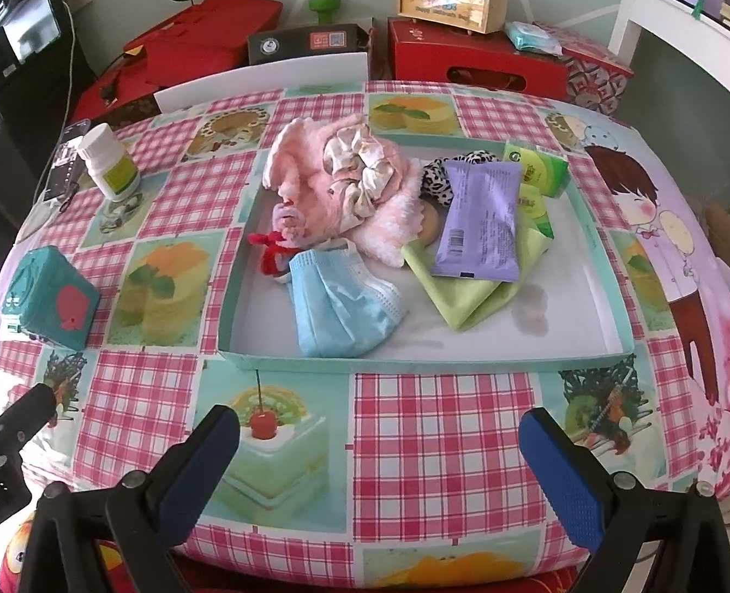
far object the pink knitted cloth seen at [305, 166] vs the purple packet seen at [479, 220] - The pink knitted cloth
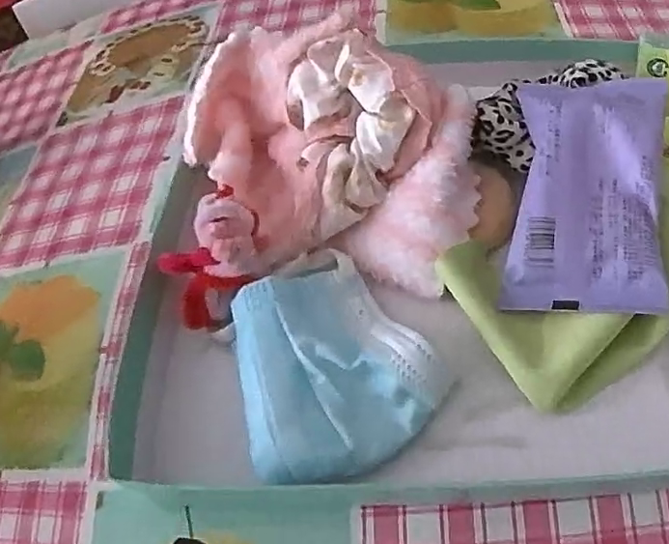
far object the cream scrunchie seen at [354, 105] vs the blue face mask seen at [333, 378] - The cream scrunchie
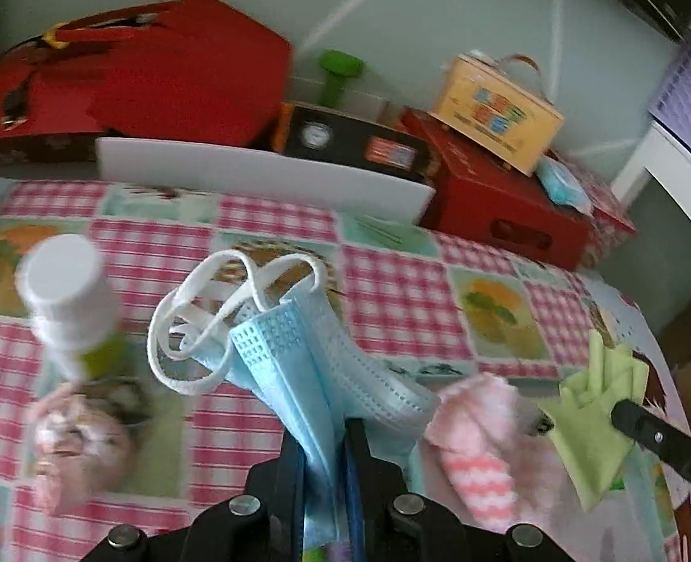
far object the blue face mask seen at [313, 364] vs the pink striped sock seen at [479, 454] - The pink striped sock
